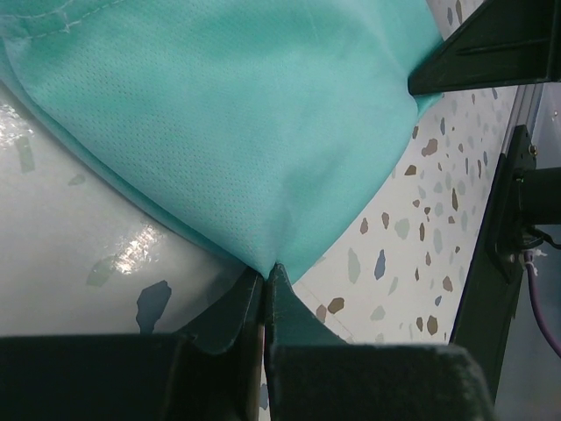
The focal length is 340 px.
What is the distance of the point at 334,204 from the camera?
16.8 cm

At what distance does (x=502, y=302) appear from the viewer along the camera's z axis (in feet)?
1.19

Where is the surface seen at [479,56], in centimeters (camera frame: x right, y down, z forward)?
(12.4, -10.1, 21.8)

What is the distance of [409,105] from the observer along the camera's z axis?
22.7 centimetres

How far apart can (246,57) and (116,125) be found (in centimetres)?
6.2

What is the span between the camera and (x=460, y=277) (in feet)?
1.00

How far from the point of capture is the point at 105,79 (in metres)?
0.11

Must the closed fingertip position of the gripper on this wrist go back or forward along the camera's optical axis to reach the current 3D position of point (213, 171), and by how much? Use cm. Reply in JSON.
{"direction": "back", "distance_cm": 2.1}

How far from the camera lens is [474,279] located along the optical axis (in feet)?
1.05

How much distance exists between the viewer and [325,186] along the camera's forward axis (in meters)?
0.17

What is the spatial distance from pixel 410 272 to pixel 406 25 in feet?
0.55

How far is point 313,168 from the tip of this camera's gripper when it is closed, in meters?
0.05

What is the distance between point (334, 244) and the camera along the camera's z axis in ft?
0.63

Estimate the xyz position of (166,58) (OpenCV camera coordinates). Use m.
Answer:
(-0.042, -0.054, 0.118)

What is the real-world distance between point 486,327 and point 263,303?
0.31 metres

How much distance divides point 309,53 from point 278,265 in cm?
10.4

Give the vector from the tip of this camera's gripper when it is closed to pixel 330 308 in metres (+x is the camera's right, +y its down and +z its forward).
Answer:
(0.032, 0.027, 0.038)

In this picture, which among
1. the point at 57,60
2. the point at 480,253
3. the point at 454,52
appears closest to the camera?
the point at 57,60

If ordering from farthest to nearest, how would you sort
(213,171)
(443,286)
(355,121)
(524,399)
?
(524,399) > (443,286) > (355,121) > (213,171)

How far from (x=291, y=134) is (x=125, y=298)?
95 mm

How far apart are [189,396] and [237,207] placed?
95 mm

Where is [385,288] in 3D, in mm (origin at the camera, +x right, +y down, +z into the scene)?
(65, 49, 223)

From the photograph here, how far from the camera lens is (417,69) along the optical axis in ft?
0.76

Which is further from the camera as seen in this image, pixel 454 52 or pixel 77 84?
pixel 454 52

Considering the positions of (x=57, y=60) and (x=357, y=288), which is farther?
(x=357, y=288)

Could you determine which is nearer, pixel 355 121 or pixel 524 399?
pixel 355 121

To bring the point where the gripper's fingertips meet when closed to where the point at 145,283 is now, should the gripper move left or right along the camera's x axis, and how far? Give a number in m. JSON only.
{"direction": "left", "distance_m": 0.042}
